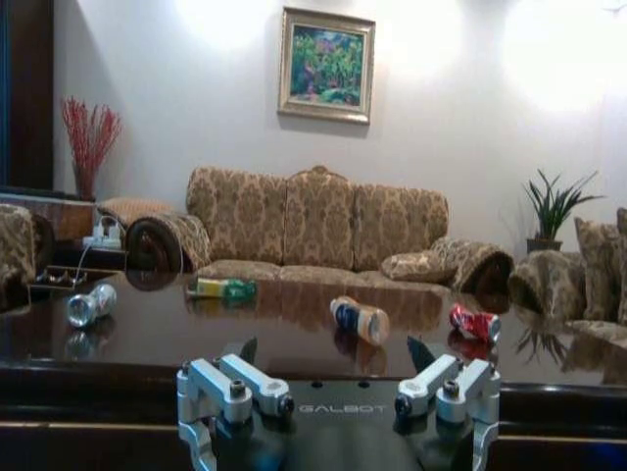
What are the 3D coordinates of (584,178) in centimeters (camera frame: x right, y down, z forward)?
(252.4, -44.3, 296.4)

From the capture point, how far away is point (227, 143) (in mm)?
2712

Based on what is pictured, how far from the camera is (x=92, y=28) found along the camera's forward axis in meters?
2.575

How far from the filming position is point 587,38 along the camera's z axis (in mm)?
2917

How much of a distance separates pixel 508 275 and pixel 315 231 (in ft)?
4.287

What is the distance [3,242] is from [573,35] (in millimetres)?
4203

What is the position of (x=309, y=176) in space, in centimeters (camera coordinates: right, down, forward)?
(-6.0, -38.7, 253.3)

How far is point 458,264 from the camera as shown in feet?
6.609

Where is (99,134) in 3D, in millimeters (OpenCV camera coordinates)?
(-1744, -637, 2527)

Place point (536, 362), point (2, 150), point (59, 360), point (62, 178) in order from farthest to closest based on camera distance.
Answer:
point (62, 178) → point (2, 150) → point (536, 362) → point (59, 360)

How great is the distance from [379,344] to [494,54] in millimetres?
2915

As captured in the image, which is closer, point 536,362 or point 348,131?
point 536,362

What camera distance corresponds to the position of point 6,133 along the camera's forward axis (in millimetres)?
2196

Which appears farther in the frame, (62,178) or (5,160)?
(62,178)

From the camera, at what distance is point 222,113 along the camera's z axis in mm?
2697

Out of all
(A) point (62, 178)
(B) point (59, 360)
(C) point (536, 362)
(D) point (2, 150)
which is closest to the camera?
(B) point (59, 360)

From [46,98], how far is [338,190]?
7.761 ft

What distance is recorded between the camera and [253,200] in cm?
243.8

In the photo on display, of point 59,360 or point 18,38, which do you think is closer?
point 59,360

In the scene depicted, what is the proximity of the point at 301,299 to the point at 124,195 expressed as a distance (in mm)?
2215

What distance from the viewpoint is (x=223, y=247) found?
2.363m

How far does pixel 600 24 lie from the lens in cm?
292.2

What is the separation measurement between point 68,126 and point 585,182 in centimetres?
432.1
